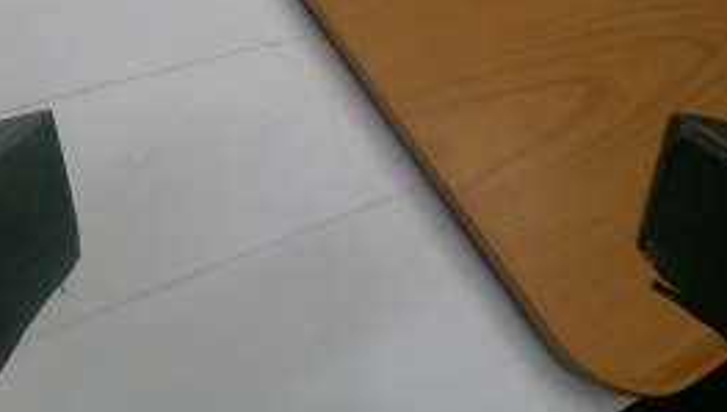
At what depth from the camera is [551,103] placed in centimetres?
28.8

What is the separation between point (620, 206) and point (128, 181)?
0.202 metres

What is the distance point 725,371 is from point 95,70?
27.1 centimetres

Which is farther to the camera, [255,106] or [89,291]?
[255,106]

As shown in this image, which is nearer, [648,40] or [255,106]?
[255,106]

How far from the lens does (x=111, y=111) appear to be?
23.1cm

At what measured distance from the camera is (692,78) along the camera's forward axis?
0.321 metres

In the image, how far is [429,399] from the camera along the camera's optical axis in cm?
20.2

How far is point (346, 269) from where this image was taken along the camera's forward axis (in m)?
0.220

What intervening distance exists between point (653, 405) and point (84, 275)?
0.202 m

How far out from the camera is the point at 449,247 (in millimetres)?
236

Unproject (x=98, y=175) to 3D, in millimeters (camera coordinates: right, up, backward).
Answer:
(-99, 11, -216)

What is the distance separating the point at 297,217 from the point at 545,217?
0.336ft

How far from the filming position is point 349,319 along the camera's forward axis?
0.210 meters

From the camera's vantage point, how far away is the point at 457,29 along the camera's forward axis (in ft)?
0.989

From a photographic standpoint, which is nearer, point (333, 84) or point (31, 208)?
point (31, 208)

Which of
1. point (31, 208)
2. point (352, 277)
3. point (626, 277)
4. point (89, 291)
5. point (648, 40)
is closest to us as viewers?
point (31, 208)

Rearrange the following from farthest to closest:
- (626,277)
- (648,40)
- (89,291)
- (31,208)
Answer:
(648,40) → (626,277) → (89,291) → (31,208)

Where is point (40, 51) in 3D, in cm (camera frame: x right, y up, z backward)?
(-13.5, 6.5, -23.8)

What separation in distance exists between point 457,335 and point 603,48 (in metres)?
0.187

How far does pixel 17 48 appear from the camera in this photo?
0.776 ft

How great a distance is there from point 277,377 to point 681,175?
143 mm

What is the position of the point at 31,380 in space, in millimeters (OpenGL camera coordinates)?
(-101, -53, -176)
